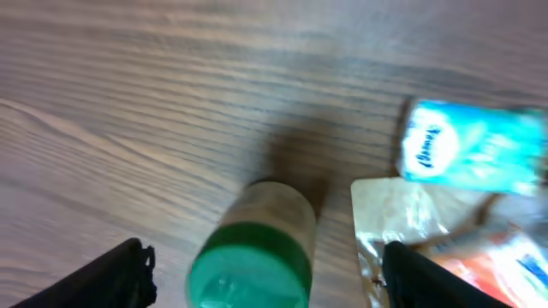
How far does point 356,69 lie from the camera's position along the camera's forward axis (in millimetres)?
187

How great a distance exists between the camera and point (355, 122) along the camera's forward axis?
0.195 meters

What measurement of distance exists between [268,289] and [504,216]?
6.69 inches

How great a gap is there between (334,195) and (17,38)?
0.281 metres

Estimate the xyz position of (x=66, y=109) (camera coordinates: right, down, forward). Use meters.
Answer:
(-0.171, -0.037, 0.230)

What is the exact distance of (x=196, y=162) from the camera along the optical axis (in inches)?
8.75

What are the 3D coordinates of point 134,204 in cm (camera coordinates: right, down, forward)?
(-11.9, 4.6, 24.2)

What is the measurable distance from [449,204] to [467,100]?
0.227 feet

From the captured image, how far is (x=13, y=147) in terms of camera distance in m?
0.248

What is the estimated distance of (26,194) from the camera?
259 mm

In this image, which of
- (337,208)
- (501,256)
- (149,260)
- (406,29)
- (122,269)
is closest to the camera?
(122,269)

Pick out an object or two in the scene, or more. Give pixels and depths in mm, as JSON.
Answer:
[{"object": "pale blue packet", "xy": [473, 146], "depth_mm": 159}]

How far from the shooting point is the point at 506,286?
0.147 meters

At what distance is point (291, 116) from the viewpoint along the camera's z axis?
0.660ft

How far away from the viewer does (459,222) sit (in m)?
0.180

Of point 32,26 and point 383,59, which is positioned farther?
point 32,26

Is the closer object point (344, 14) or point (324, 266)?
point (344, 14)

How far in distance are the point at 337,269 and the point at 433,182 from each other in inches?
4.12
